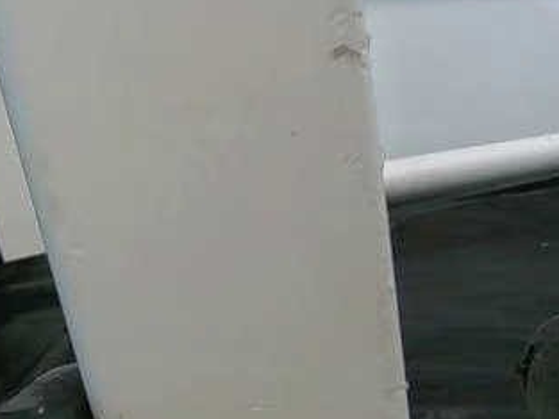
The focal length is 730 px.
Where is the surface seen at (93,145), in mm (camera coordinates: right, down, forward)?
(-18, -6, 73)

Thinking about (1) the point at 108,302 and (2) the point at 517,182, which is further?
(2) the point at 517,182

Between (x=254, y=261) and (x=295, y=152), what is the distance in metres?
0.012

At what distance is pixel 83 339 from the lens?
0.250 feet

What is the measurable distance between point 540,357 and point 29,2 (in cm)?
7.6

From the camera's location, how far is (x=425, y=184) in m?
0.535

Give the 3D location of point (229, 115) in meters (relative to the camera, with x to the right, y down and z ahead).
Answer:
(-0.005, -0.009, 0.073)

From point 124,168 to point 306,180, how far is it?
18 millimetres

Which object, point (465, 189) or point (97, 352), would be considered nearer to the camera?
point (97, 352)

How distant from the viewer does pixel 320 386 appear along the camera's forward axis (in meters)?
0.078

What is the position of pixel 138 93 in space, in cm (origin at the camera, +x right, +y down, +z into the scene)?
(-1.4, -1.1, 7.2)

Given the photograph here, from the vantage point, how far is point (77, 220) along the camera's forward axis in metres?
0.074

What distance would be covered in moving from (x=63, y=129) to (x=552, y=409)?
0.228 feet

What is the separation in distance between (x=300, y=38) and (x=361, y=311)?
29 mm

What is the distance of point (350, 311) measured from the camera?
7.7cm

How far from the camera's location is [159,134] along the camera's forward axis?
73mm

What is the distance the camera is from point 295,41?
7.2cm

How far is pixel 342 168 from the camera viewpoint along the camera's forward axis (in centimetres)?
7.4

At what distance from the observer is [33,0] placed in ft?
0.234

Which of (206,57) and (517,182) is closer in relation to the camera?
(206,57)

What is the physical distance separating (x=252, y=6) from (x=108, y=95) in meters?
0.016
